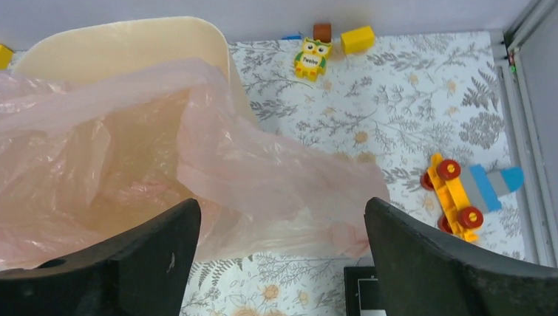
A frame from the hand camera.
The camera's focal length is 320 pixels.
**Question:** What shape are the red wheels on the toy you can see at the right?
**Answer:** Round

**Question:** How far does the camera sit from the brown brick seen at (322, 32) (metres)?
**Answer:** About 0.536 metres

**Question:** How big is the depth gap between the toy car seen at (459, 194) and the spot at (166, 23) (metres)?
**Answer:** About 0.121 metres

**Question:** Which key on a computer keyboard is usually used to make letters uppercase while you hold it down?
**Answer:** The Shift key

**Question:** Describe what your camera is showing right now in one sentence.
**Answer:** My two dark gripper fingers are over a floral-patterned surface with a cream-coloured bin holding a translucent pinkish plastic bag, alongside a yellow owl block, a toy car with red wheels and a few small blocks.

